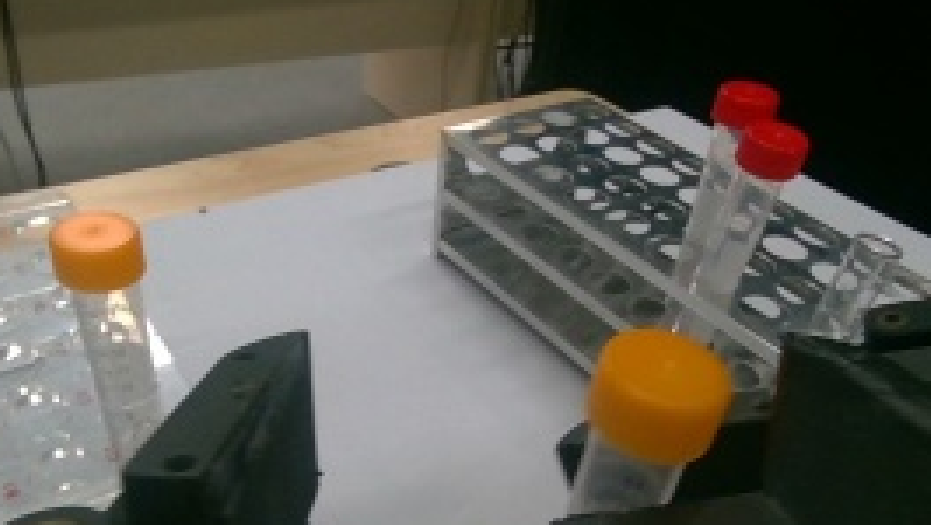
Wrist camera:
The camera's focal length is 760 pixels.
Operator: Depth check: which is nearer the camera, the orange cap at [663, 383] or the orange-capped tube at [96, 246]? Tell me briefly.
Robot: It's the orange cap.
Operator: I'd like the distance from the camera to the red screw cap at [771, 145]. Tell me briefly.
Robot: 239 mm from the camera.
Operator: i wonder if the orange cap at [663, 383] is wider than 40 mm
(yes/no)
Robot: No
Operator: Estimate the red screw cap at [771, 145]'s real width, not how big it looks in the image. Tell me briefly.
Robot: Something like 20 mm.
Operator: How far from the orange cap at [663, 383] is the red screw cap at [771, 145]? Tell me briefly.
Robot: Close to 159 mm.
